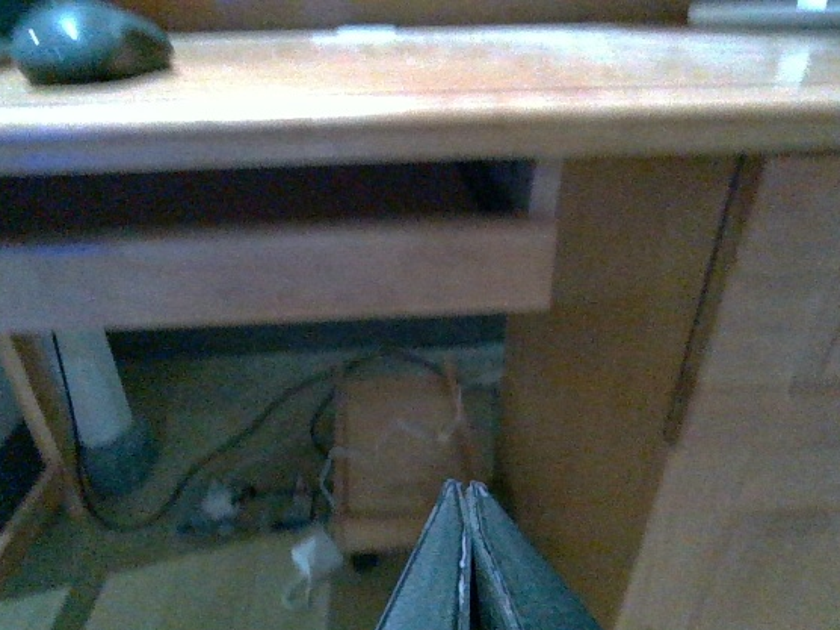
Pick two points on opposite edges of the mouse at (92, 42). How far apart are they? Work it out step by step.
Real span ≈ 8.7 cm
Edge pixels: (12, 42), (169, 42)
Apparent span = 169 − 12 = 157 px
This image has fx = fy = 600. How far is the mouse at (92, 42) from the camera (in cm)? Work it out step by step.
Distance from the camera = focal length × real span / apparent span = 600 × 8.7 / 157 = 33.2 cm
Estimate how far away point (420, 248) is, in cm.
30.7
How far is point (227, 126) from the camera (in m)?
0.273
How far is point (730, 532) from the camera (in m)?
0.479
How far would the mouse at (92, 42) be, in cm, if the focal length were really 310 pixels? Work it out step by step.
Distance from the camera = focal length × real span / apparent span = 310 × 8.7 / 157 = 17.2 cm
